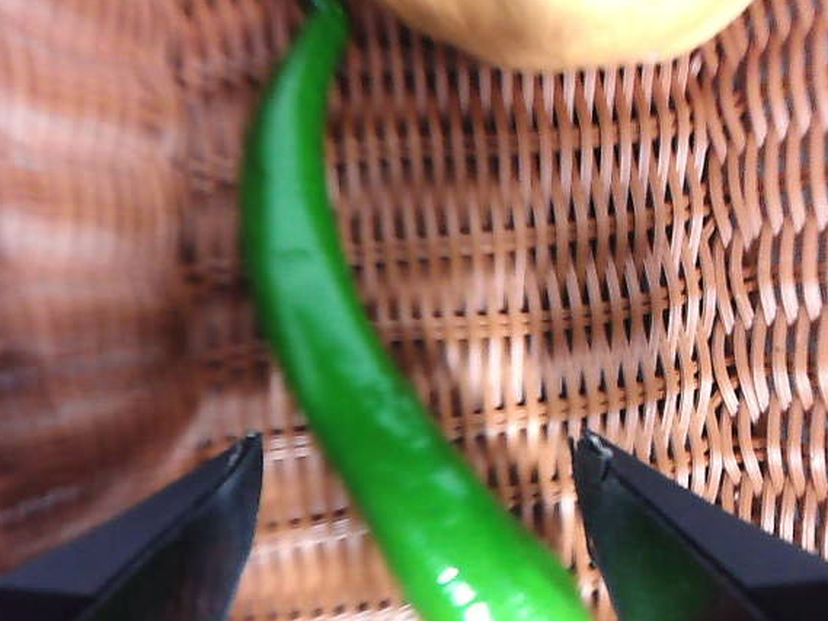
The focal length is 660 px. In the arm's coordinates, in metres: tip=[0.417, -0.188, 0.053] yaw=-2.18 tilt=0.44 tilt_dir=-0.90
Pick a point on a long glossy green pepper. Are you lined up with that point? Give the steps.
Long glossy green pepper: pixel (365, 406)
Where the gripper would land: (420, 454)
Gap right in the picture ≈ -0.010 m
Gap up in the picture ≈ 0.010 m
Picture right, in the arm's axes = (cos(yaw), sin(yaw)) = (cos(-2.18), sin(-2.18)) = (-0.572, -0.820)
Picture up, in the arm's axes = (-sin(yaw), cos(yaw)) = (0.820, -0.572)
Move = gap right × picture right + gap up × picture up = -0.010 × (-0.572, -0.820) + 0.010 × (0.820, -0.572) = (0.014, 0.002) m
Target = tip + move = (0.417, -0.188) + (0.014, 0.002) = (0.431, -0.186) m
Length of the move = √(0.014² + 0.002²) = 0.014 m
Lined up (within 0.02 m)? 0.014 < 0.02, so yes
